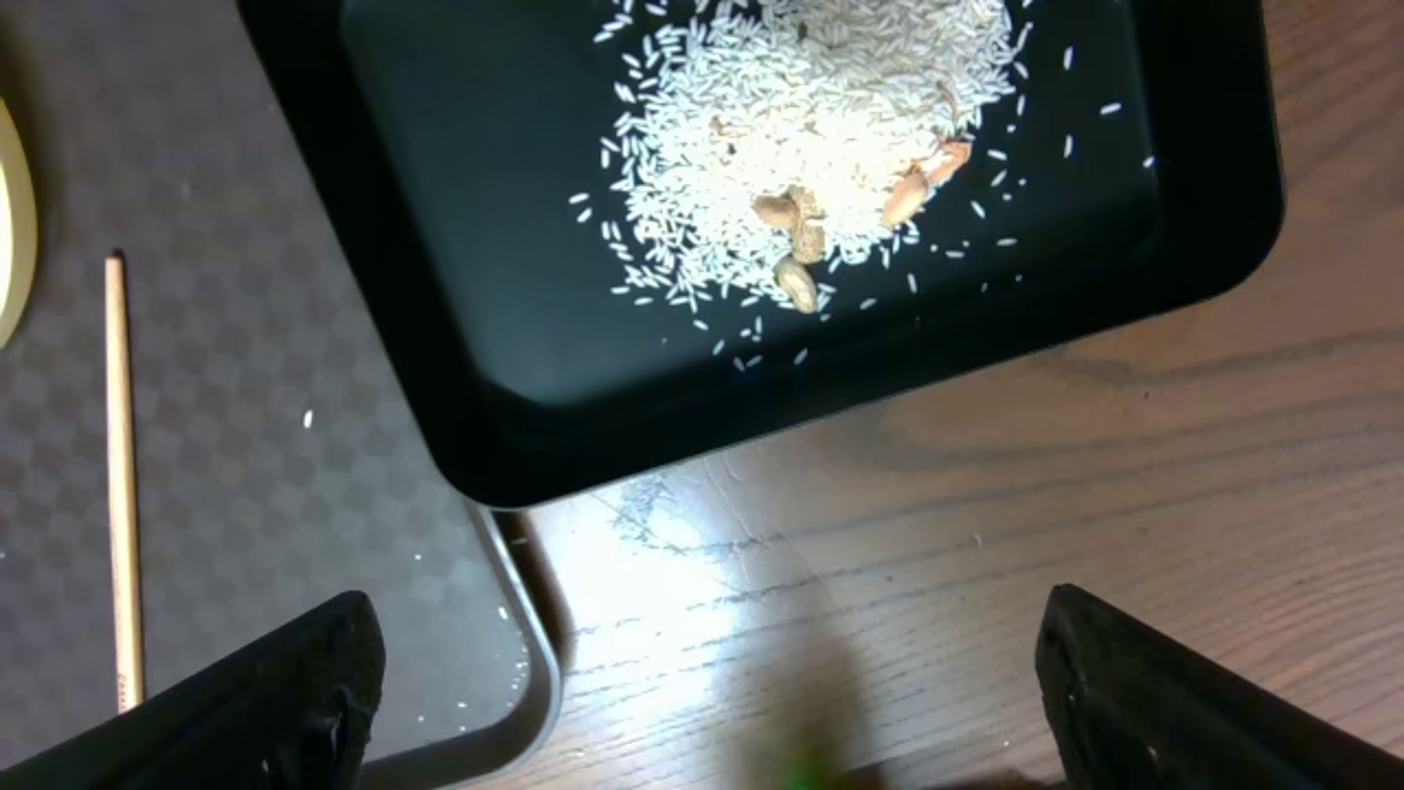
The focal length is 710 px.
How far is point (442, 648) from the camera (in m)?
0.288
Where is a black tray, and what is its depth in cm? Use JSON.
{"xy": [549, 418], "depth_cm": 26.5}
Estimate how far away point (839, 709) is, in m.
0.299
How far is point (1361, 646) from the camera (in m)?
0.291
